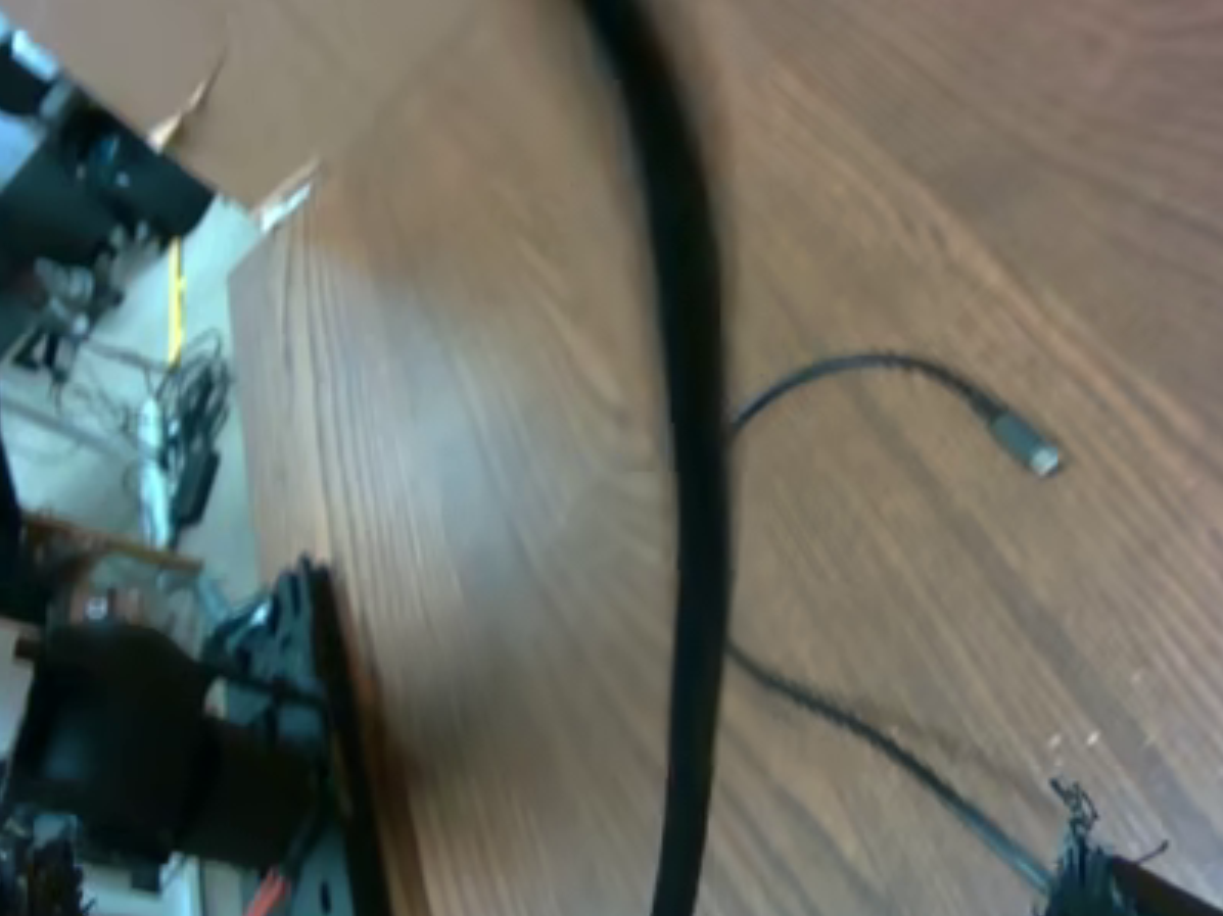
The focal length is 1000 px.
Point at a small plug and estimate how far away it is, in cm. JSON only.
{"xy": [1019, 439], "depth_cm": 35.3}
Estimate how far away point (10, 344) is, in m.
3.27
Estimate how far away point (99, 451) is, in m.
2.85
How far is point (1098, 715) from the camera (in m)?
0.30
